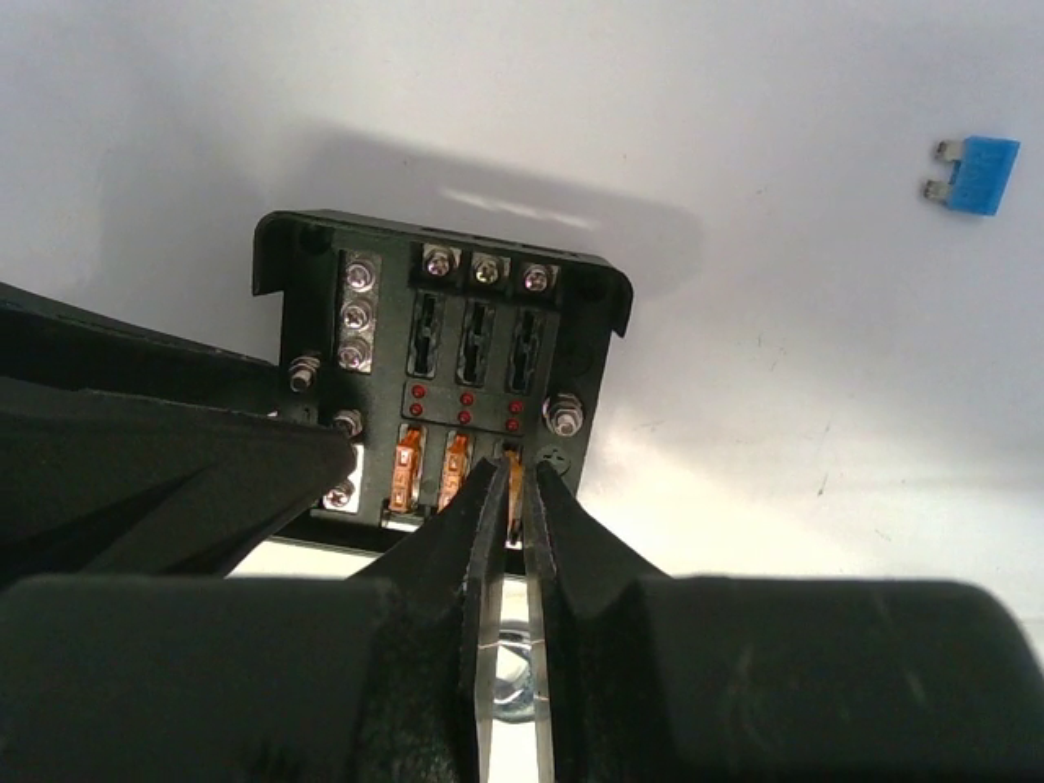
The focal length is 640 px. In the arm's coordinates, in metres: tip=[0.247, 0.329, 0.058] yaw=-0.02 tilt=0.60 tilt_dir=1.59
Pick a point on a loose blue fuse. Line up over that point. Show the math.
Loose blue fuse: at (976, 175)
Going straight down, the gripper lands at: (507, 448)
Offset right in the picture ~ 0.122 m
Offset up in the picture ~ 0.067 m
Picture right, in the arm's axes = (cos(yaw), sin(yaw)) = (cos(-0.02), sin(-0.02)) = (1.000, -0.020)
Picture up, in the arm's axes = (-sin(yaw), cos(yaw)) = (0.020, 1.000)
Move = offset right * picture right + offset up * picture up = 0.122 * (1.000, -0.020) + 0.067 * (0.020, 1.000) = (0.123, 0.065) m
New position = tip + move = (0.247, 0.329) + (0.123, 0.065) = (0.370, 0.394) m
Length of the move = sqrt(0.123**2 + 0.065**2) = 0.139 m
Already lined up (within 0.02 m)? 0.139 >= 0.02, so no
